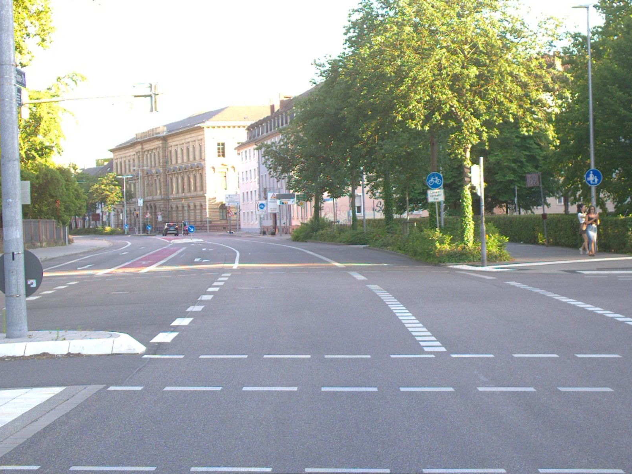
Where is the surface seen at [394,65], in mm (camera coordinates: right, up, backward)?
(2550, 5490, -43687)

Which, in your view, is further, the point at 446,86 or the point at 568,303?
the point at 446,86

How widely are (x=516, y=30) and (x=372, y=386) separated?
1232 inches

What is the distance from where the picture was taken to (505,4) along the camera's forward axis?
43994 mm

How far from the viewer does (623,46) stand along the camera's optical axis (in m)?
47.3

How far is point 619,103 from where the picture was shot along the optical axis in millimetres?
47258

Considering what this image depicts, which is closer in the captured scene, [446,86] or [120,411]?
[120,411]

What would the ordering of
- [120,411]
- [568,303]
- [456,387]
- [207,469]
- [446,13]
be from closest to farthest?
[207,469] < [120,411] < [456,387] < [568,303] < [446,13]

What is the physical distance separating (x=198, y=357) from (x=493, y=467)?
281 inches

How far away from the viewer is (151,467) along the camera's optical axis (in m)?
8.36

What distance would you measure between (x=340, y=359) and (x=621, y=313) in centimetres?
793

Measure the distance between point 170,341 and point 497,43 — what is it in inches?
1148

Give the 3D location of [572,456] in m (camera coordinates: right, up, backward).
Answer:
(1.66, -1.41, -8.76)

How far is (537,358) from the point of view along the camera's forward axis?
49.4ft

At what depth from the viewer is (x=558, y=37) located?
42396 millimetres

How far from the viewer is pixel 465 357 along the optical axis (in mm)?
15135

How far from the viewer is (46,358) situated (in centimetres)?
1534

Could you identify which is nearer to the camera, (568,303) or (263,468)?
(263,468)

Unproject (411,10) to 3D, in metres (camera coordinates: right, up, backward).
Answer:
(3.02, 7.10, -42.57)

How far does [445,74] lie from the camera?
141 feet

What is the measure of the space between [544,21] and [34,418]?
33.9 metres

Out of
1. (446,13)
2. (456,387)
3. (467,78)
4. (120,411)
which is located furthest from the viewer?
(467,78)

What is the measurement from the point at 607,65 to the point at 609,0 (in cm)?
311
